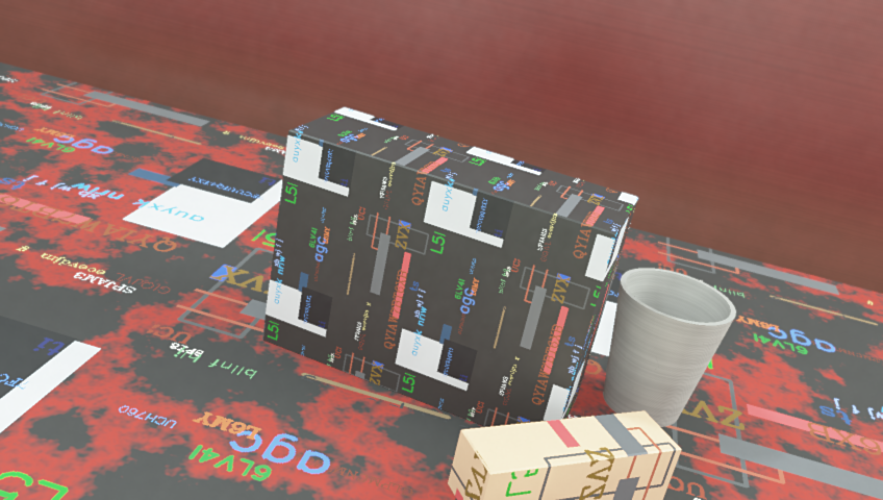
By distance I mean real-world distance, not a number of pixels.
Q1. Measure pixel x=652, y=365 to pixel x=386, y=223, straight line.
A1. 6.9 inches

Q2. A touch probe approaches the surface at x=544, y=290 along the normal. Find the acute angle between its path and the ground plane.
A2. 0°

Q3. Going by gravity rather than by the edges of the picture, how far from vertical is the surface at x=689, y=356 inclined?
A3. 8°

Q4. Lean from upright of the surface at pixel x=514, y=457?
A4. 90°

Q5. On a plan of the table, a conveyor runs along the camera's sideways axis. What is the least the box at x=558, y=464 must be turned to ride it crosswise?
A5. 62°

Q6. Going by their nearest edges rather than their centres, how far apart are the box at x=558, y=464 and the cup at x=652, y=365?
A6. 1.5 inches

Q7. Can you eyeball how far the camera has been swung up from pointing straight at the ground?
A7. 66°

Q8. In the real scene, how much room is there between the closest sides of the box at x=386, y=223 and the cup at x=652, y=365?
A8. 0.3 inches

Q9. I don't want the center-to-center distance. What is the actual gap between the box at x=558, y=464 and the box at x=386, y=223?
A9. 0.5 inches

